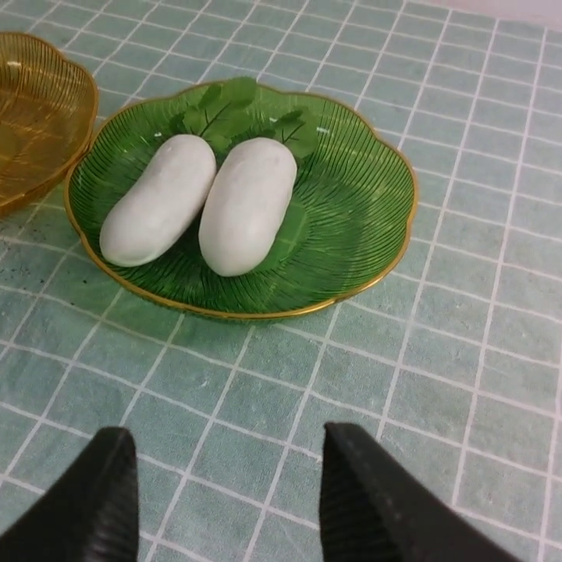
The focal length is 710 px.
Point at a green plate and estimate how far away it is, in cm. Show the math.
Location: (343, 235)
Edge pixels: (80, 161), (408, 240)
Apparent span = √((408 - 80)² + (240 - 161)²) = 337 px
Real span ≈ 24.8 cm
Depth = focal length · real span / apparent span = 710 · 24.8 / 337 = 52.2 cm
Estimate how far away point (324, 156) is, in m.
0.59
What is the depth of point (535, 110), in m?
0.64
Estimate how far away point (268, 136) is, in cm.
57.1
